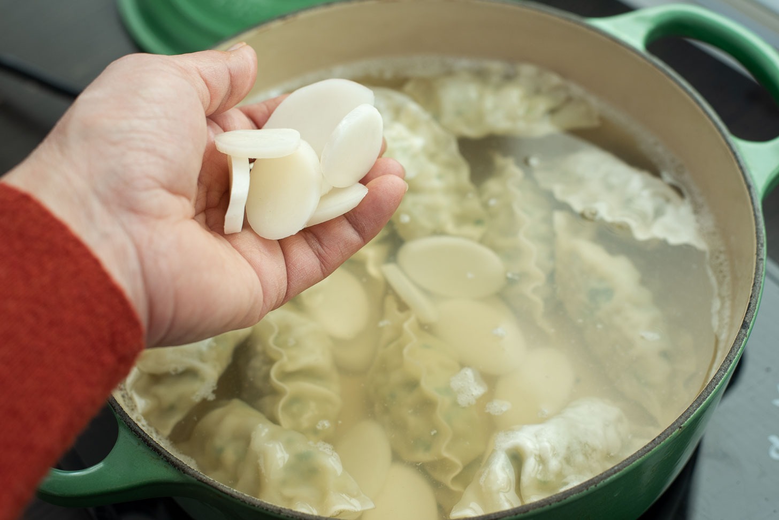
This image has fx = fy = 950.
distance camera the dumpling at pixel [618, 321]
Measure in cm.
approx. 38.2 centimetres
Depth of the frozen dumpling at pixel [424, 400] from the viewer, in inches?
approx. 14.3 inches
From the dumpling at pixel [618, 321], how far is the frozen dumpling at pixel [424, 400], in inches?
approx. 3.4 inches
